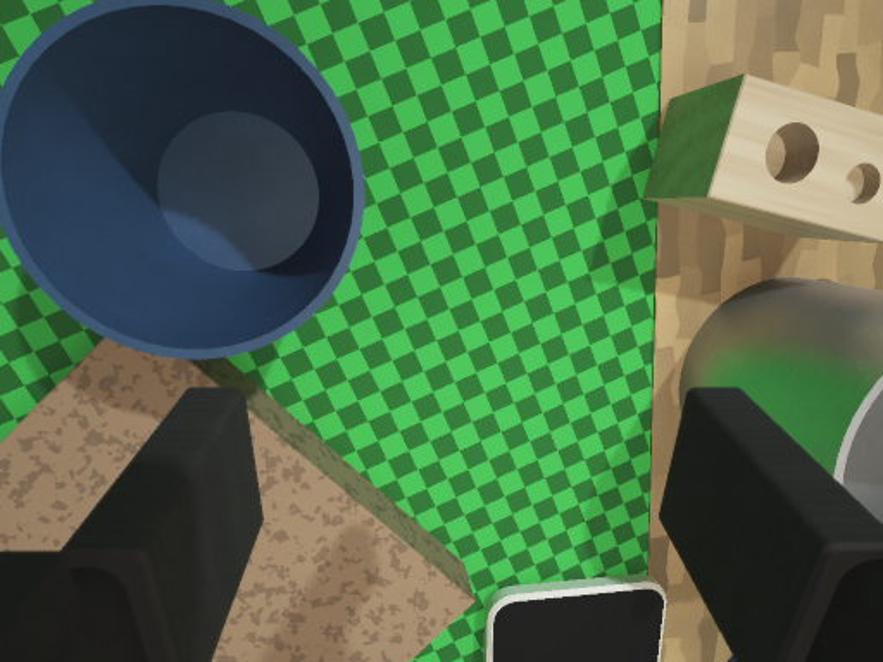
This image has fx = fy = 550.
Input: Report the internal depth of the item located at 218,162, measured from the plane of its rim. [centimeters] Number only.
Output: 6
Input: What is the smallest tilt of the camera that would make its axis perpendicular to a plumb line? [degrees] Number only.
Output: 75
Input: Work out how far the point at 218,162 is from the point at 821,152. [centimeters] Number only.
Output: 18
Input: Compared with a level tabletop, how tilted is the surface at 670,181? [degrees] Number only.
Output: 90
